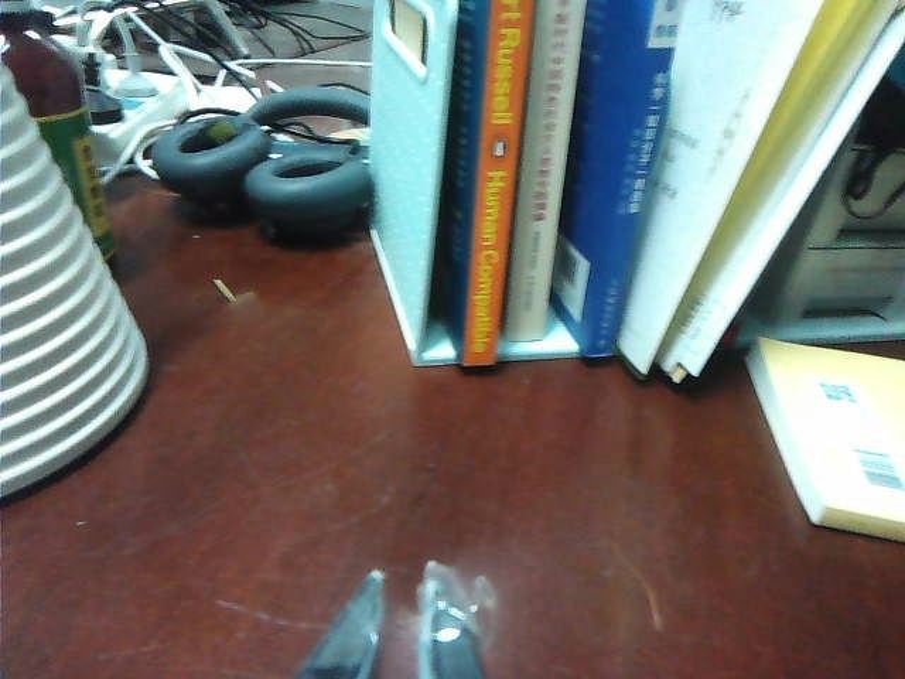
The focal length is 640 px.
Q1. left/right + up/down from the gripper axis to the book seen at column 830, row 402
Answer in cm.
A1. It's 19.7 cm right and 11.1 cm down.

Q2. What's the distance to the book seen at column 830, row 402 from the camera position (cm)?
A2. Its depth is about 33.5 cm.

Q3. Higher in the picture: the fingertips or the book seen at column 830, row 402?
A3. The book seen at column 830, row 402 is higher in the picture.

